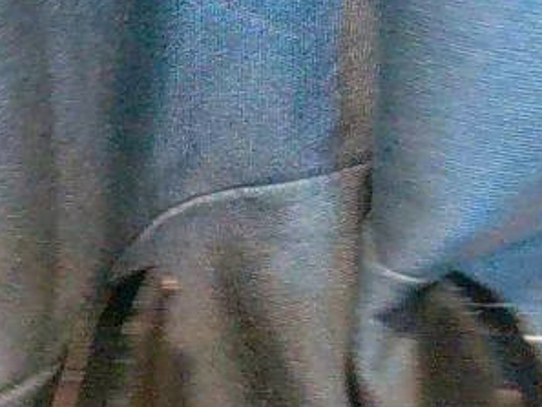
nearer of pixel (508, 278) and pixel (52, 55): Pixel (52, 55)
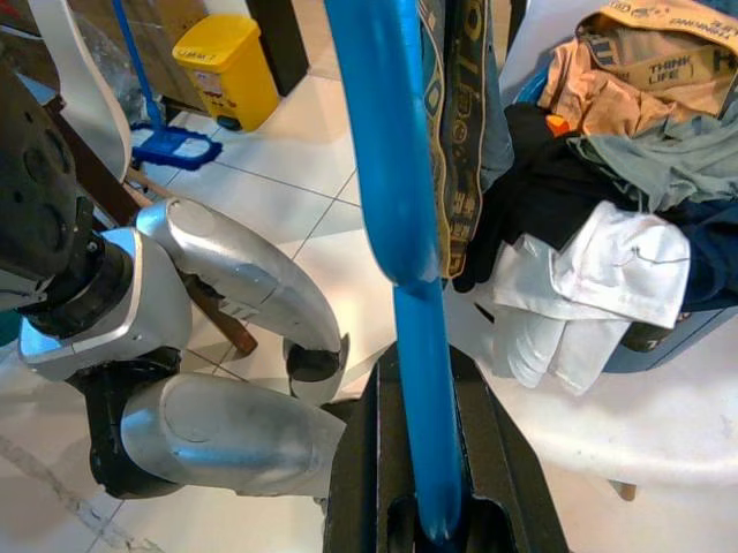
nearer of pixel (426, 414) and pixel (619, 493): Pixel (426, 414)
